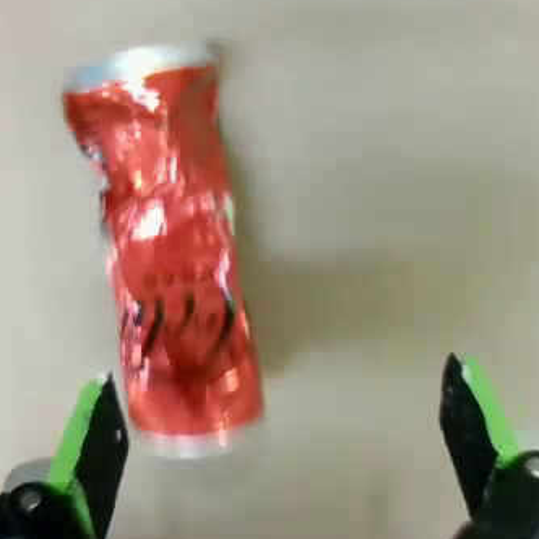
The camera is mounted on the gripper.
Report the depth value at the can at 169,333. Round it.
approximately 19 cm
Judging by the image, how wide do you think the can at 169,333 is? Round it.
approximately 4 cm
